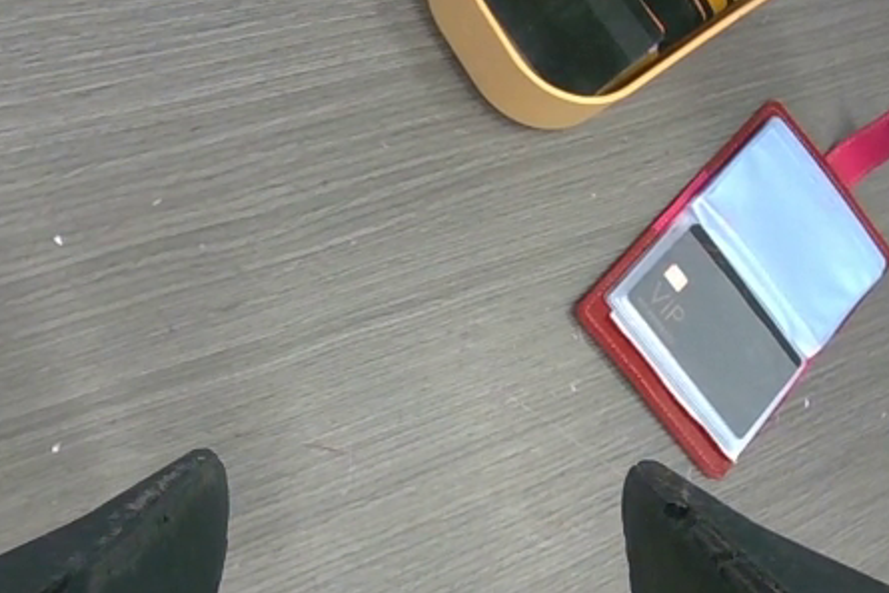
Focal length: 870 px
<question>Whether the black VIP card at 708,322 is to the gripper's right. Return a boolean.</question>
<answer>true</answer>
<question>what is distance of the black VIP card at 708,322 to the camera</question>
<answer>about 383 millimetres</answer>
